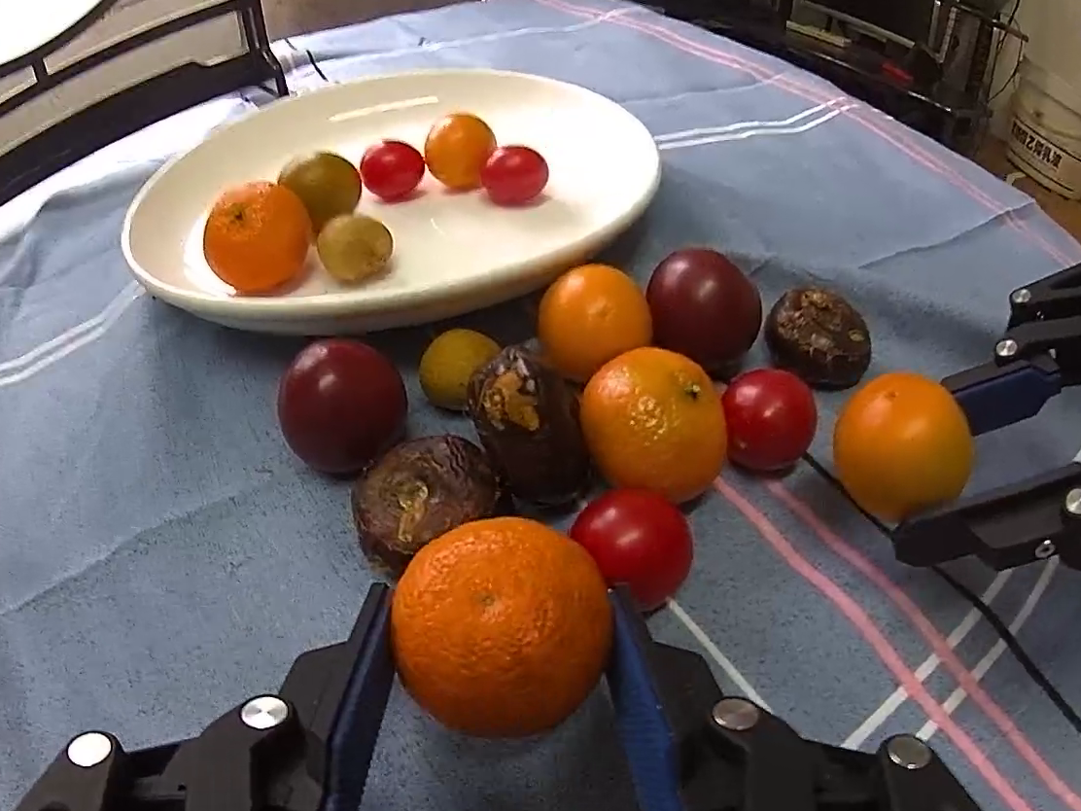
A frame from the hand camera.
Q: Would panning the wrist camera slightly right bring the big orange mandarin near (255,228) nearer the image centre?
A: no
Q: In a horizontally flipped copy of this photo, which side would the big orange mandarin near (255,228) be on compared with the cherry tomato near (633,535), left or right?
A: right
